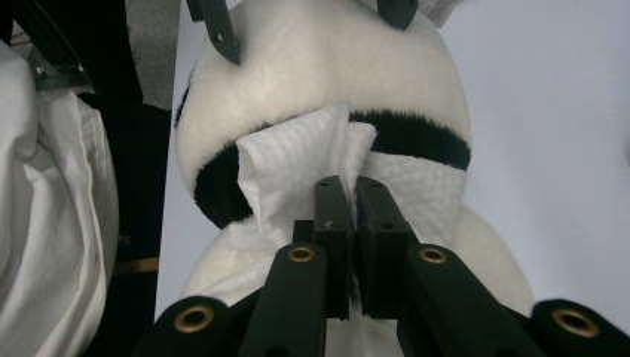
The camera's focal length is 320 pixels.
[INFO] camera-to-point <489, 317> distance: 5.3 centimetres.
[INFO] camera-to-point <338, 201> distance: 9.0 centimetres.
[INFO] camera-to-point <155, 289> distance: 29.3 centimetres.
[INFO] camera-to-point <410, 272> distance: 6.8 centimetres.
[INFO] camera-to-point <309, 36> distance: 12.5 centimetres.
